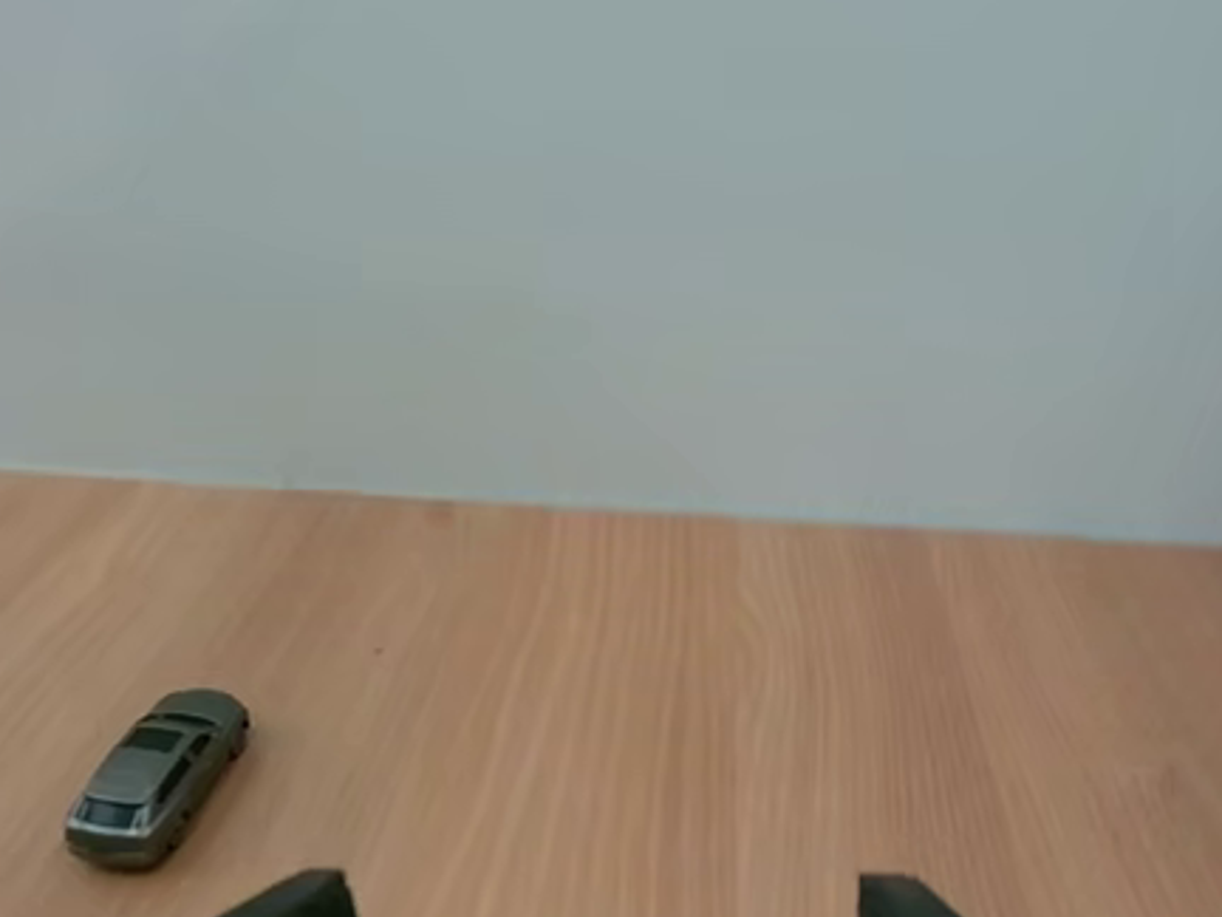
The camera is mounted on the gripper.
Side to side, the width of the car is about 27 millimetres.
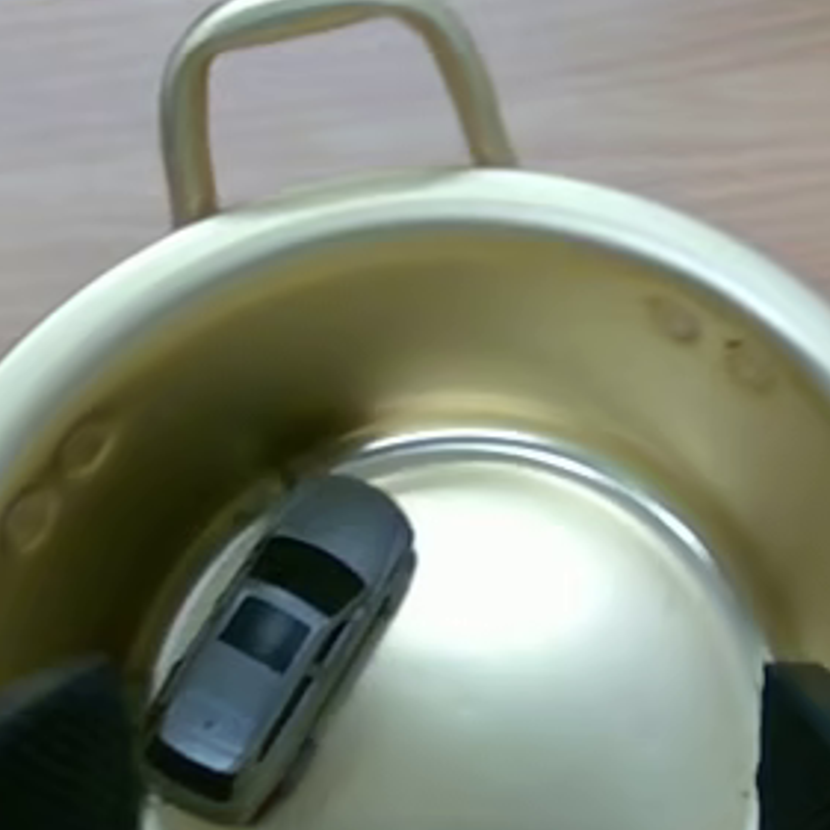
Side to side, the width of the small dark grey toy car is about 28 millimetres.
